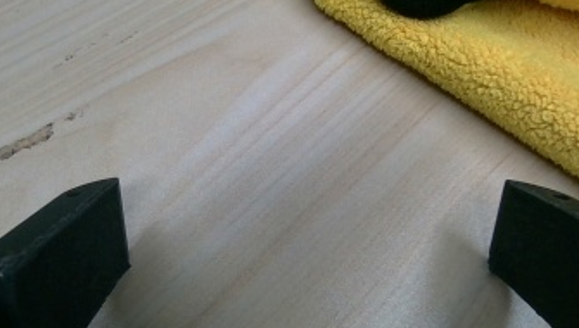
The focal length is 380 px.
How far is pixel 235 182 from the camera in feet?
0.35

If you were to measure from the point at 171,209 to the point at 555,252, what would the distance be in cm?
8.7

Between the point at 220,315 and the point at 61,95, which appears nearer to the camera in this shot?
the point at 220,315

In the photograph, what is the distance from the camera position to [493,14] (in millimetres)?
128

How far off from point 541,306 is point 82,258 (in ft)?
0.29

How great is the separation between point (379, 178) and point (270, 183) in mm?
31

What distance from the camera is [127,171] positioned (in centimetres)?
10.6

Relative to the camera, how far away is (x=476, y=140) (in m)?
0.12

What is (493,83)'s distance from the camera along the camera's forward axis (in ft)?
0.37

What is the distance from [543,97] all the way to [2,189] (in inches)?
6.12

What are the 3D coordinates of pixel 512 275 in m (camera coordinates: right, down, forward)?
(0.049, 0.024, 0.083)

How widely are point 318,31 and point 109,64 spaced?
7.3 centimetres

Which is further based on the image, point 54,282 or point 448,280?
point 448,280

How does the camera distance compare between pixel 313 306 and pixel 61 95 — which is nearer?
pixel 313 306

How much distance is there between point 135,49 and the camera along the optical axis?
0.419ft

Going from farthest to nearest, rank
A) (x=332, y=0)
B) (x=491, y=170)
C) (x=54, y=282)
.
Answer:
(x=332, y=0), (x=491, y=170), (x=54, y=282)

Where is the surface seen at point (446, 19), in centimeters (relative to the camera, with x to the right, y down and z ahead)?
(5.1, -4.7, 12.4)

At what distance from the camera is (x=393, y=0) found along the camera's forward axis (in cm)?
12.0

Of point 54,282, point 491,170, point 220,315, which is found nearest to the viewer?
point 54,282

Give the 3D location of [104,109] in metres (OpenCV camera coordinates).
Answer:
(-0.058, -0.017, 0.116)

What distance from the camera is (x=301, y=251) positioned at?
0.10 meters

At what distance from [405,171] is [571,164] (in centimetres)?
4.5

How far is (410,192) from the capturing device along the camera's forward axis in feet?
0.35
